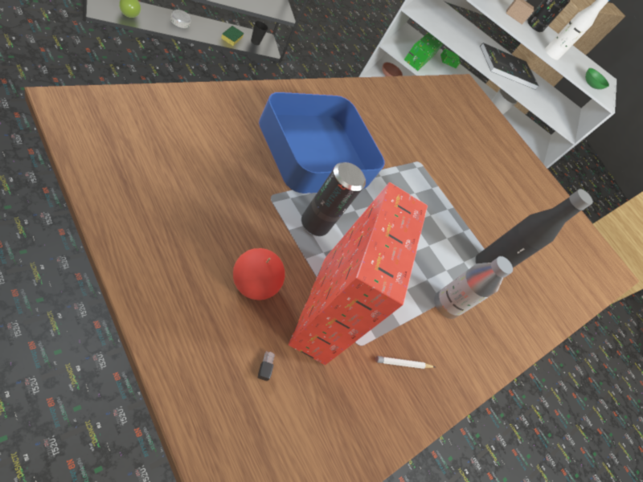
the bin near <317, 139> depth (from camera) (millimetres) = 901
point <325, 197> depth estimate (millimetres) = 701
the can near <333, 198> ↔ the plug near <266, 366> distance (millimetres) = 260
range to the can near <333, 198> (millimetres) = 694
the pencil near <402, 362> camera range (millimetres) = 699
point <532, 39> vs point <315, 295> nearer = point <315, 295>
